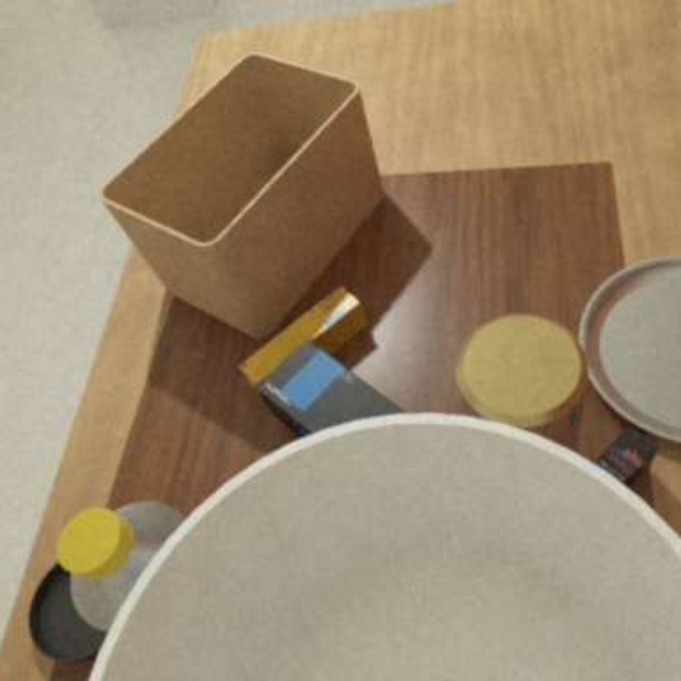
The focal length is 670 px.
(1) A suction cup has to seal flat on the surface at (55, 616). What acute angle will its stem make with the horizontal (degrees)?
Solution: 90°
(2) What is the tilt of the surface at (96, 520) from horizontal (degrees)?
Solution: 0°
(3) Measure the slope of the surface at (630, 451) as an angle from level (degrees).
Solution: 0°
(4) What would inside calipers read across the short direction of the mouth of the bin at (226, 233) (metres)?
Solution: 0.112 meters
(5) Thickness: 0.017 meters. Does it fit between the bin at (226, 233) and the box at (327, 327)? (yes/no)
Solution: Yes
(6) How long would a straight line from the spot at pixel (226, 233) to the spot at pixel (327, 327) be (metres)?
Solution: 0.097 meters
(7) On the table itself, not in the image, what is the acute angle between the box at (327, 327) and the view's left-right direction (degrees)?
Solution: 39°
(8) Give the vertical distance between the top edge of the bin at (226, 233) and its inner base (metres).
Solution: 0.106 meters
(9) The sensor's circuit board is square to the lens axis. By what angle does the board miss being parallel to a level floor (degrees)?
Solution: 36°
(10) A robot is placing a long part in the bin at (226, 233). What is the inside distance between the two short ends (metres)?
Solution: 0.173 meters
